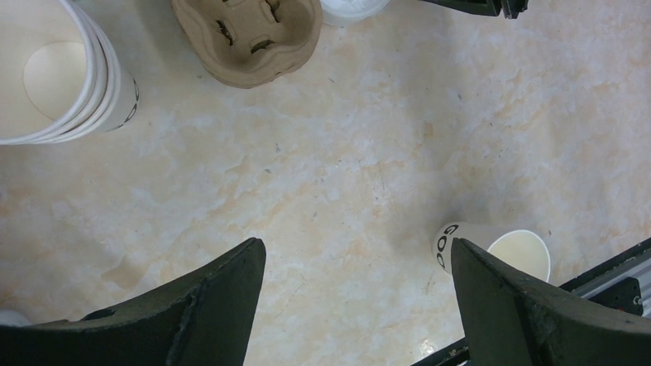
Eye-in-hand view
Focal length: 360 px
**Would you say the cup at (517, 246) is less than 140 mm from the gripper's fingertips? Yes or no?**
no

